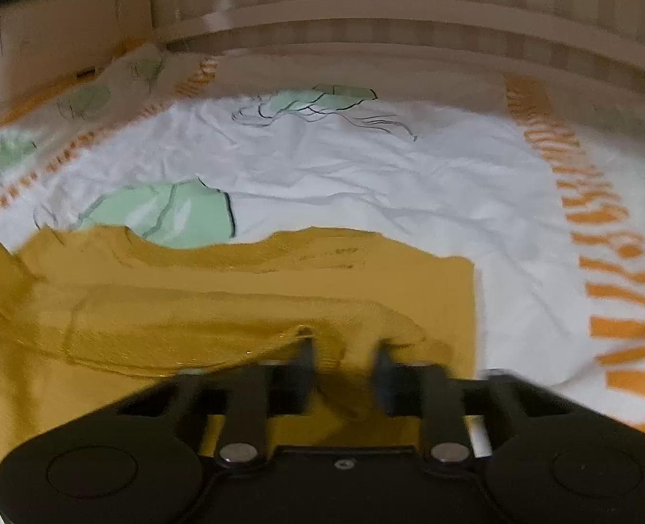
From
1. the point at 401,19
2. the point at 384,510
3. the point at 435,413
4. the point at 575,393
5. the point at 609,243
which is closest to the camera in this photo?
the point at 384,510

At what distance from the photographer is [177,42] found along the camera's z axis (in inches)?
41.91

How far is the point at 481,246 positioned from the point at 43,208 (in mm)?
521

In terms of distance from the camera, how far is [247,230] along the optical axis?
0.274 m

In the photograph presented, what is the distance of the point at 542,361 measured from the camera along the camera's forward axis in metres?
0.160

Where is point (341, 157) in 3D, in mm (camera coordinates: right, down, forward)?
(20, -115, 383)

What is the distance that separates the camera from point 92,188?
426 mm

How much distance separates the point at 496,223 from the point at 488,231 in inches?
0.67

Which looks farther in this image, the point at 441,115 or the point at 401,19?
the point at 401,19

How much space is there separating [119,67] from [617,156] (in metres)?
1.228

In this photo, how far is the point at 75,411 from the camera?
0.151m

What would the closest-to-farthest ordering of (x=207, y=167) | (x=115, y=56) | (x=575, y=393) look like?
(x=575, y=393), (x=207, y=167), (x=115, y=56)

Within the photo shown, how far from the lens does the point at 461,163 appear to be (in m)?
0.354

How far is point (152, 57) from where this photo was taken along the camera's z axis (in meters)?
0.939

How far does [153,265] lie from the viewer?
25.9cm

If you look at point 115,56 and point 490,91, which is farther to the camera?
point 115,56

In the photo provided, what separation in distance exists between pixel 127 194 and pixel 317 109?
33.2cm

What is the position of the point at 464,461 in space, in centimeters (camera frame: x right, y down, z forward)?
(2.4, 3.5, 5.2)

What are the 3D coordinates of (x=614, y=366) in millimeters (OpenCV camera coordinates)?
(157, 57, 141)

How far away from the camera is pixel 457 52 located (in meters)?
0.766

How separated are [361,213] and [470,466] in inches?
9.14

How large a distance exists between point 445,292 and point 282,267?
104mm

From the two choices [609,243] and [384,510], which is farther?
[609,243]
